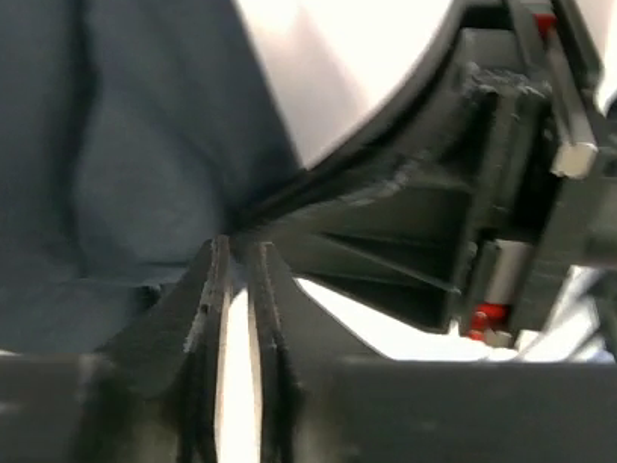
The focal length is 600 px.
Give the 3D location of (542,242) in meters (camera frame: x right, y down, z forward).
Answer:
(0.059, 0.003, 0.158)

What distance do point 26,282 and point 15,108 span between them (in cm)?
5.8

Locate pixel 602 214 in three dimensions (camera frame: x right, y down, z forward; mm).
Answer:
(74, -5, 158)

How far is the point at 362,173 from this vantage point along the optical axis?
0.604ft

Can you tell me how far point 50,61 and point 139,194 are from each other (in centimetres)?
5.3

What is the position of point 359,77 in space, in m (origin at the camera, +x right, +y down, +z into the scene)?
(0.021, -0.065, 0.250)

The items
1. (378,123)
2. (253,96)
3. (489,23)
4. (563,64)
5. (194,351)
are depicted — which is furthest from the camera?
(253,96)

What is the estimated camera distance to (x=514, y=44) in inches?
5.77

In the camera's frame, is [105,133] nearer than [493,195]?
No

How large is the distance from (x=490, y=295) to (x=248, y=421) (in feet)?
0.423

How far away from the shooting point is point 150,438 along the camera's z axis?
4.9 centimetres

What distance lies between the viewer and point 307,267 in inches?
8.40

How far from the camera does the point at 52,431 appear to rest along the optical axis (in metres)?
0.032

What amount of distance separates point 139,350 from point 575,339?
0.349m

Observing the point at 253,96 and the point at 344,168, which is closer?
the point at 344,168

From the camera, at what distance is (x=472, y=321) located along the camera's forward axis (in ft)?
0.632

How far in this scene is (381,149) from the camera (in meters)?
0.192

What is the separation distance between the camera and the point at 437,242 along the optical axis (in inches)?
7.58

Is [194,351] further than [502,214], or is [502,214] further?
[502,214]

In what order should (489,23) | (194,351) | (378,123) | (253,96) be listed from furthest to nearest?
(253,96) → (378,123) → (489,23) → (194,351)

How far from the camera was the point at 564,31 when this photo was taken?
150 mm

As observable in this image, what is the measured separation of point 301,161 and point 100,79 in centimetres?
8.7
